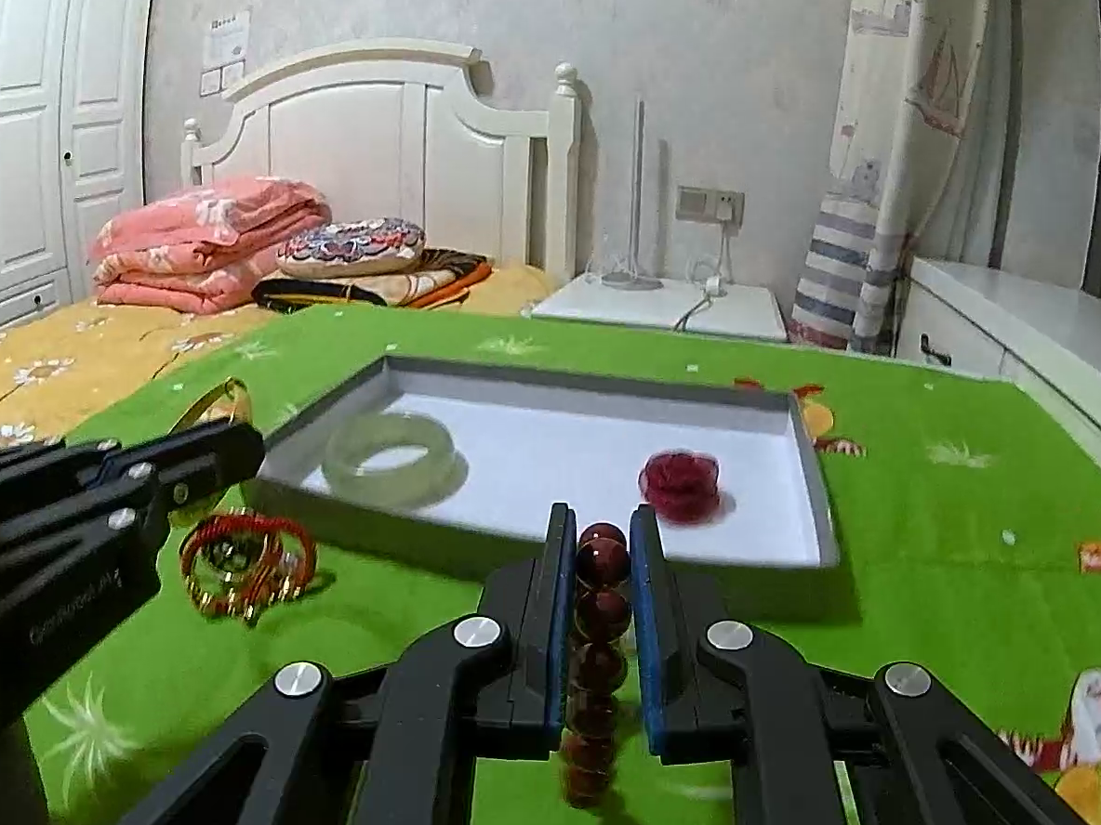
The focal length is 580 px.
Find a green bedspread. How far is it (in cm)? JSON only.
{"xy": [970, 509], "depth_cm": 29.1}
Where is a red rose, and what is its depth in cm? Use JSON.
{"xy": [676, 480], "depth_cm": 28.0}
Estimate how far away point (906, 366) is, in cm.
51.2
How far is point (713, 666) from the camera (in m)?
0.07
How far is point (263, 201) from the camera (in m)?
1.36
